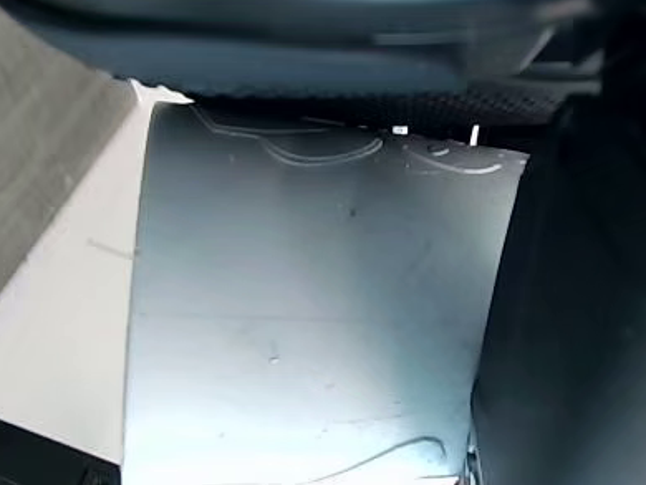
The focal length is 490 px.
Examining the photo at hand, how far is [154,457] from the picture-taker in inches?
2.91

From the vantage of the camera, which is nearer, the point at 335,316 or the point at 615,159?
the point at 615,159

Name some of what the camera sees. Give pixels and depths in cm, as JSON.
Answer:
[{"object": "cup", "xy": [310, 315], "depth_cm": 7.5}]

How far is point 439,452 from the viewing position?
7.6 cm

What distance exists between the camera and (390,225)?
3.06 inches

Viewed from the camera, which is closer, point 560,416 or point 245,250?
point 560,416

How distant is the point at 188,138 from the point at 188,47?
0.079 feet

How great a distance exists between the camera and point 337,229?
3.04 inches

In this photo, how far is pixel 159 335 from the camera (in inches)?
2.85

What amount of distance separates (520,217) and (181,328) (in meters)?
0.049

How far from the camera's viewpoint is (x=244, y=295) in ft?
0.243

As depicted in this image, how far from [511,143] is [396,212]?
0.029 m

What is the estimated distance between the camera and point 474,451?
7.1 centimetres

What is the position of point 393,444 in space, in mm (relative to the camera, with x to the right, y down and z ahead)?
(11, 31, 75)

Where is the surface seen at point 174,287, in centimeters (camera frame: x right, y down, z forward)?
(-2.1, 0.6, 7.3)

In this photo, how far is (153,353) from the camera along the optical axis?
7.2cm
